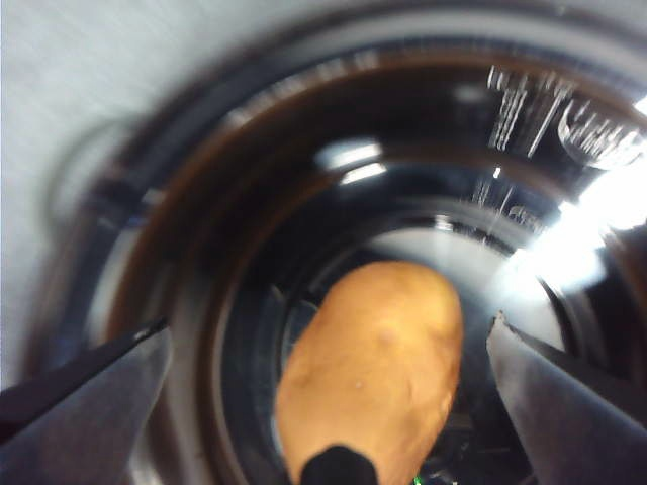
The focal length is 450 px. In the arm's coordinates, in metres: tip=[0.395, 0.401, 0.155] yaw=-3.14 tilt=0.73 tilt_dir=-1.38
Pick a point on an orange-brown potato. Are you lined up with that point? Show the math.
Orange-brown potato: at (374, 355)
Where the gripper would land if lowered straight down: (340, 337)
Error right in the image ≈ 0.012 m
Error up in the image ≈ -0.006 m
Image right, in the arm's axes = (cos(yaw), sin(yaw)) = (cos(-3.14), sin(-3.14)) = (-1.000, -0.002)
Image up, in the arm's axes = (-sin(yaw), cos(yaw)) = (0.002, -1.000)
Move = error right × image right + error up × image up = 0.012 × (-1.000, -0.002) + (-0.006) × (0.002, -1.000) = (-0.012, 0.006) m
Goal = tip + move = (0.395, 0.401) + (-0.012, 0.006) = (0.383, 0.407) m
Distance to move = √((-0.012)² + 0.006²) = 0.013 m
Lined up (within 0.02 m)? 0.013 < 0.02, so yes
